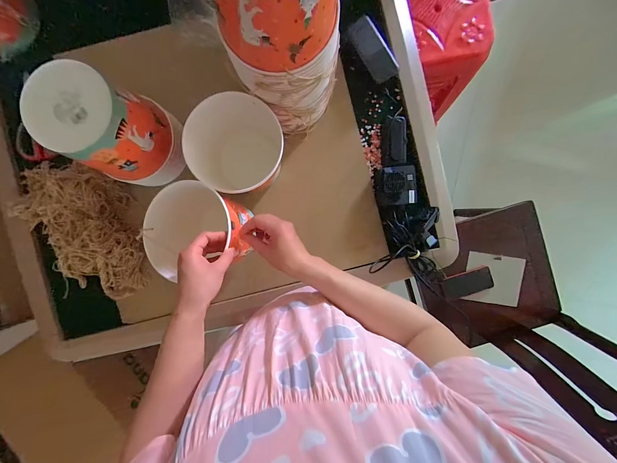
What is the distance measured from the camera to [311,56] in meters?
0.34

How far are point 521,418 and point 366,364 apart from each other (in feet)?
0.41

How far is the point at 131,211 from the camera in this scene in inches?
22.75

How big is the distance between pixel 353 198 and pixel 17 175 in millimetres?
714

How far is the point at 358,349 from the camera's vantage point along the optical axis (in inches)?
11.40

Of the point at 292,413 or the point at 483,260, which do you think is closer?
the point at 292,413

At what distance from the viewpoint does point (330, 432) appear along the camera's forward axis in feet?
0.71

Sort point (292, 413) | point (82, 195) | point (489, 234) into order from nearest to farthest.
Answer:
1. point (292, 413)
2. point (82, 195)
3. point (489, 234)

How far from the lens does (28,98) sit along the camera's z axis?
37.1cm

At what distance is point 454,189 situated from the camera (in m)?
1.37

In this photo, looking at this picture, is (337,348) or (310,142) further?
(310,142)

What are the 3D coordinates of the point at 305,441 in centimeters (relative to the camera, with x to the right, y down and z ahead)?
(-0.2, 16.9, 21.3)

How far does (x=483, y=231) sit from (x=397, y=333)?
3.079 ft

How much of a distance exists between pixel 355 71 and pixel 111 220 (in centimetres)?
59.3

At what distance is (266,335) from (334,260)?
26.1 cm

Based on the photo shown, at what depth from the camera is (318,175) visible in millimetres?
579

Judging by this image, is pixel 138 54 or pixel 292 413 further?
pixel 138 54

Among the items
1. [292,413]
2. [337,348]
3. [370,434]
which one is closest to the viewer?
[370,434]

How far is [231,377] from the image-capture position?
0.30m

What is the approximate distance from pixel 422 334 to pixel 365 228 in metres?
0.26

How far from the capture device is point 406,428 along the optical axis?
21.1 cm

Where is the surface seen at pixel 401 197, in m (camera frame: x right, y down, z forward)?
(0.189, -0.068, 0.540)

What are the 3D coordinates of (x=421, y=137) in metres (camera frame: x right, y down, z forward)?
(0.241, -0.200, 0.564)
